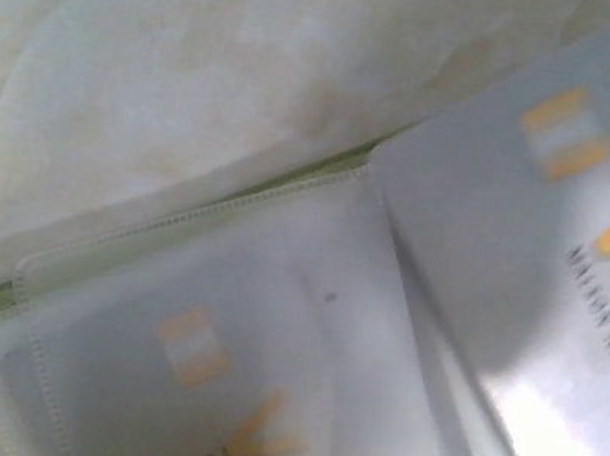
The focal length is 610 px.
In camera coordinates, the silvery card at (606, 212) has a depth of 9.7 centimeters.
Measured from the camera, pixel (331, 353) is 9.5 centimeters away.
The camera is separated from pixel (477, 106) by 10.5 centimeters.
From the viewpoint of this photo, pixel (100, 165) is 10.1 centimeters away.
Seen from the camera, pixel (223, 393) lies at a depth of 8.9 centimeters.
